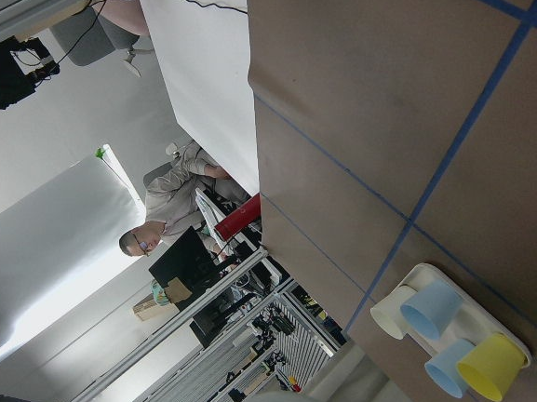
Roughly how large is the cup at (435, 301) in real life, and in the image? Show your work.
Real size: about 9.6 cm
Edge pixels: (415, 329), (448, 285)
Apparent size = sqrt((448 - 415)^2 + (329 - 285)^2) = 55 px
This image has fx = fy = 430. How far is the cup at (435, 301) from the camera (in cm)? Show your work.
Distance from the camera = focal length * real size / apparent size = 430 * 9.6 / 55 = 75.1 cm
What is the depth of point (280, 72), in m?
0.76
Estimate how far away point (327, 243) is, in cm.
106.7
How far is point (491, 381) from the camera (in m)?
0.65
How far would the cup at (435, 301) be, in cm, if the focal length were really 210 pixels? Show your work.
Distance from the camera = focal length * real size / apparent size = 210 * 9.6 / 55 = 36.7 cm
